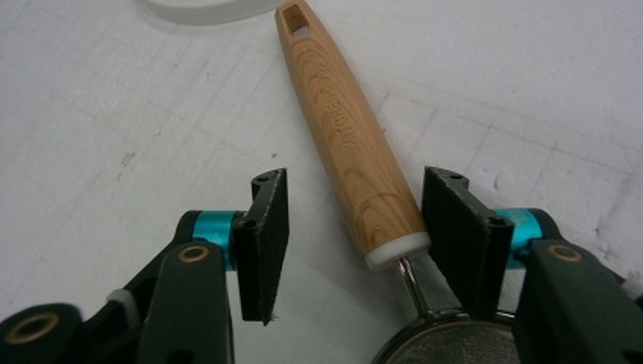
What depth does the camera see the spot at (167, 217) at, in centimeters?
It's roughly 14.3 cm from the lens.

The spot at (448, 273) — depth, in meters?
Somewhere near 0.080 m.

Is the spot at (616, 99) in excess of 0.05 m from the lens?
yep

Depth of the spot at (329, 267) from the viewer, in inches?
Close to 4.4 in.

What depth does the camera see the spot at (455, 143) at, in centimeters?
Roughly 11.2 cm from the viewpoint.

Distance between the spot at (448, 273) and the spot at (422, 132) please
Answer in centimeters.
Somewhere around 5.5 cm.

